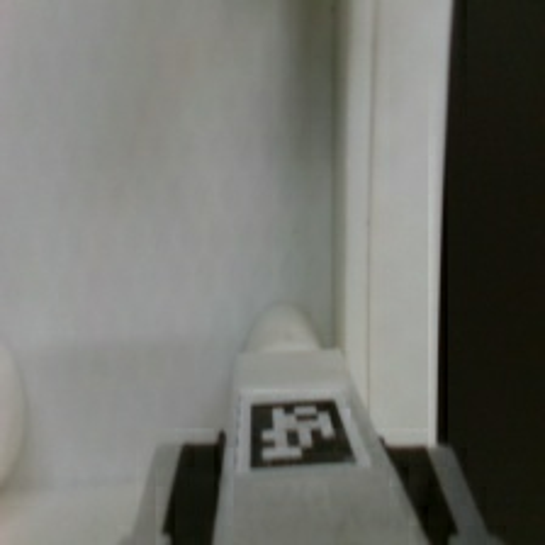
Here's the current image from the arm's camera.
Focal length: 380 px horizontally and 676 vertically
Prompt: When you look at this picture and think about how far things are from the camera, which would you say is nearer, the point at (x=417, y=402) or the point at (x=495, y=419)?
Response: The point at (x=417, y=402).

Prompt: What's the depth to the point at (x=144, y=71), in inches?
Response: Roughly 5.3 in.

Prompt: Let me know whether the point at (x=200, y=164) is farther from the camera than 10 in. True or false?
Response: False.

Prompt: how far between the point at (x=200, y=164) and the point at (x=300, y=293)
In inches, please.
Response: Roughly 1.8 in.

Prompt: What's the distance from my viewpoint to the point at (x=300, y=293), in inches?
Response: Roughly 5.6 in.

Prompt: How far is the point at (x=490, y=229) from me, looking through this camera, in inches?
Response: Roughly 5.6 in.

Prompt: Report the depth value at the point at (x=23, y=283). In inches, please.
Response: Roughly 5.6 in.

